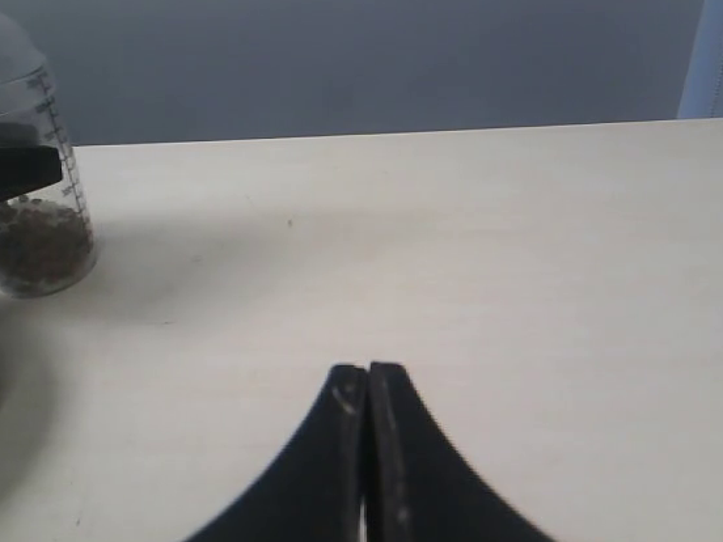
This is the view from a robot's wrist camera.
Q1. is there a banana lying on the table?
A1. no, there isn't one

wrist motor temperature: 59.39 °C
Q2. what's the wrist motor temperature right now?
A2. the wrist motor is at 59.39 °C.

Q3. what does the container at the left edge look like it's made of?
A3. clear plastic or glass

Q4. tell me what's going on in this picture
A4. a mostly bare, pale table stretches out in front of a blue-grey background. a see-through container with markings on its side and brown stuff in the bottom is cut off by the left edge, with a dark piece in front of it. dark gripper fingers poke up from the bottom middle.

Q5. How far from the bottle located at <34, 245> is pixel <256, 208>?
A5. 164 mm

